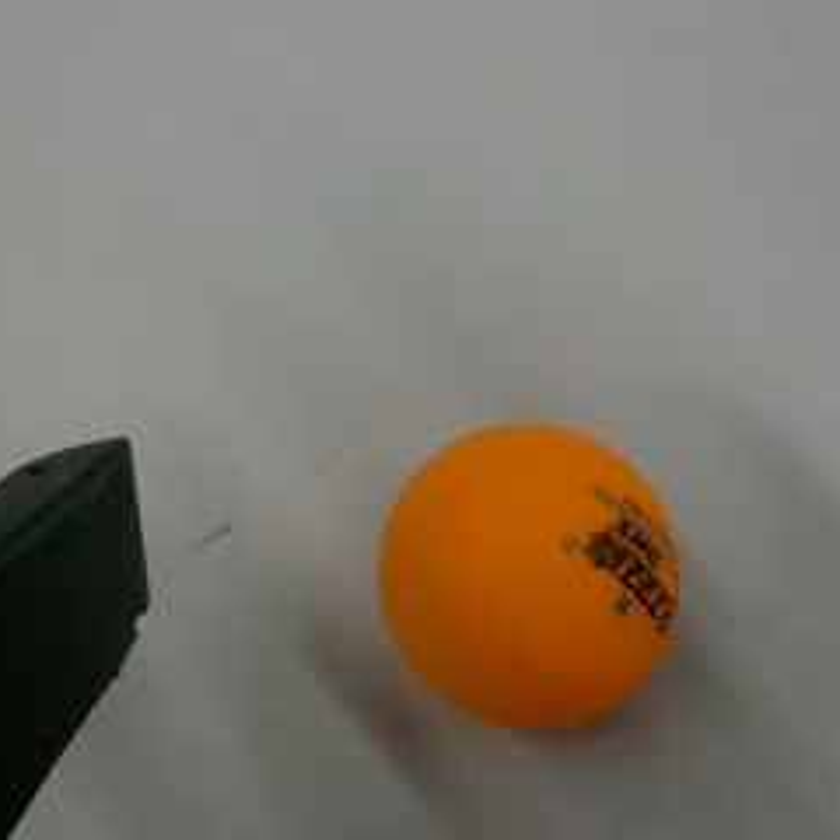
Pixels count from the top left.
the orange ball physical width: 3.7 cm
